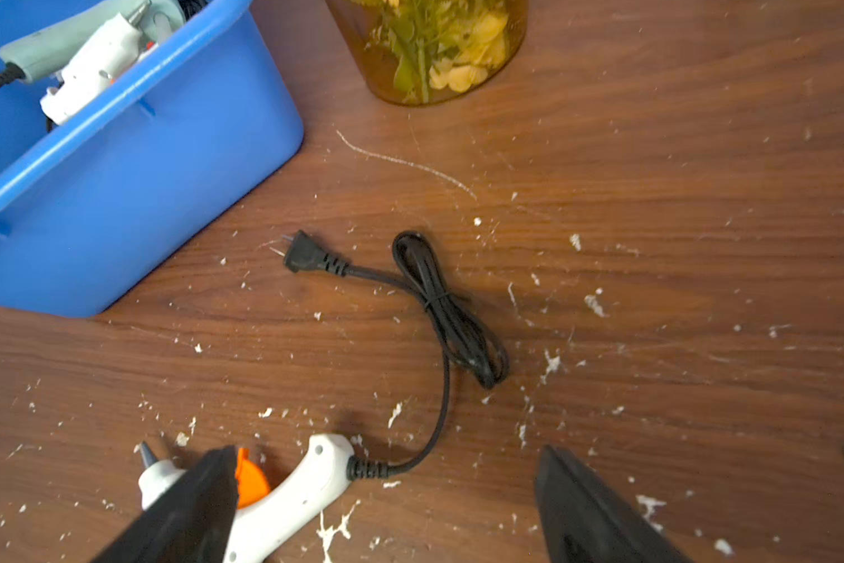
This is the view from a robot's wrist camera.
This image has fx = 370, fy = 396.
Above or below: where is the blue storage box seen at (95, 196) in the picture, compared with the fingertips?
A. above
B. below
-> A
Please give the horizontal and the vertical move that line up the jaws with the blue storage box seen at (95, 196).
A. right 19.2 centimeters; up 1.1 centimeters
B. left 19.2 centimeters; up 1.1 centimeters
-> B
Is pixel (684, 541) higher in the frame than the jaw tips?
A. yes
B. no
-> B
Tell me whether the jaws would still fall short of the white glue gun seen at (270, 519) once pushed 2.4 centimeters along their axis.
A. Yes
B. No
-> A
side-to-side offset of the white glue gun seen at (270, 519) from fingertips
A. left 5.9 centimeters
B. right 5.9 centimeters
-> A
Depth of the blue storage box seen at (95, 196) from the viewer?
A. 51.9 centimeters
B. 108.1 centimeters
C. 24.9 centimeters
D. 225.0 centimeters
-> C
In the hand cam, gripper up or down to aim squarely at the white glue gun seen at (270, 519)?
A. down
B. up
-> A
